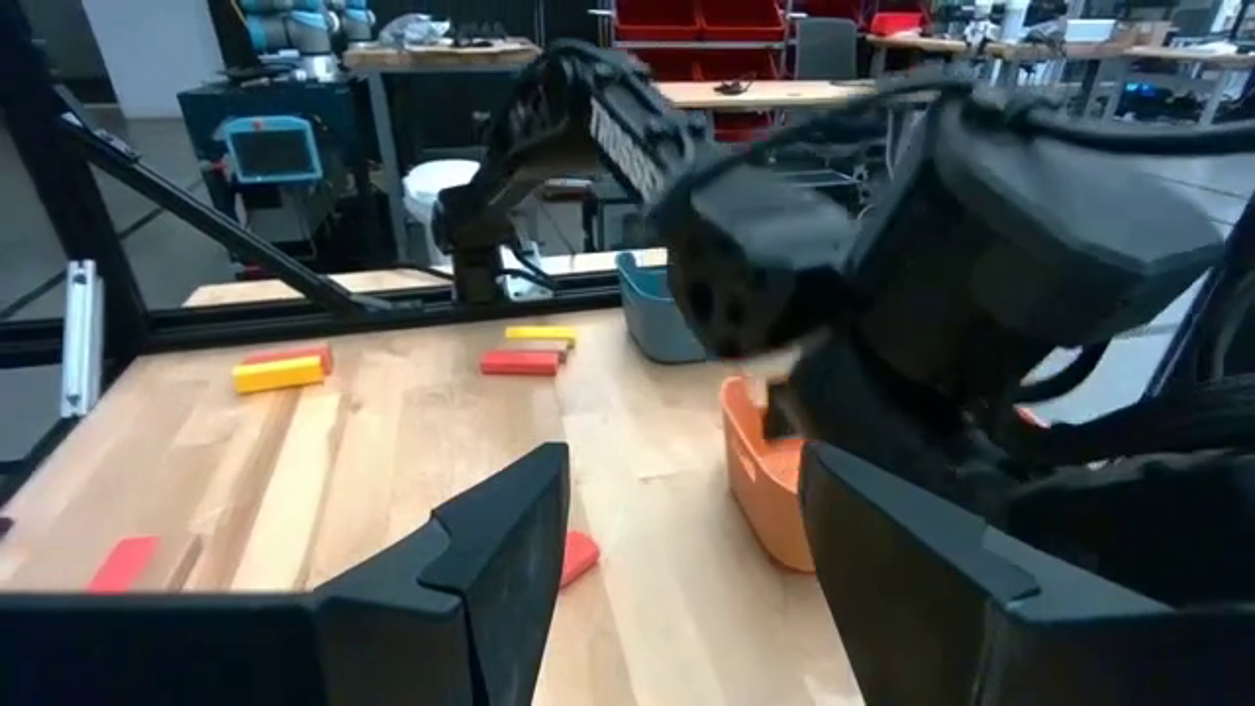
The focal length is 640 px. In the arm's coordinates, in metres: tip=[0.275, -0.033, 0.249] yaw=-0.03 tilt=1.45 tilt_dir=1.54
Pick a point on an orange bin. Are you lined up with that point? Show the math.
Orange bin: at (773, 499)
Where the gripper would land if lowered vertically: below the picture
Offset right in the picture ~ 0.067 m
Offset up in the picture ~ 0.214 m
Picture right, in the arm's axes = (cos(yaw), sin(yaw)) = (cos(-0.03), sin(-0.03)) = (1.000, -0.030)
Picture up, in the arm's axes = (-sin(yaw), cos(yaw)) = (0.030, 1.000)
Move = offset right * picture right + offset up * picture up = 0.067 * (1.000, -0.030) + 0.214 * (0.030, 1.000) = (0.073, 0.212) m
Target = tip + move = (0.275, -0.033) + (0.073, 0.212) = (0.348, 0.179) m
Distance to move = sqrt(0.073**2 + 0.212**2) = 0.224 m
Lined up (within 0.02 m)? 0.224 >= 0.02, so no
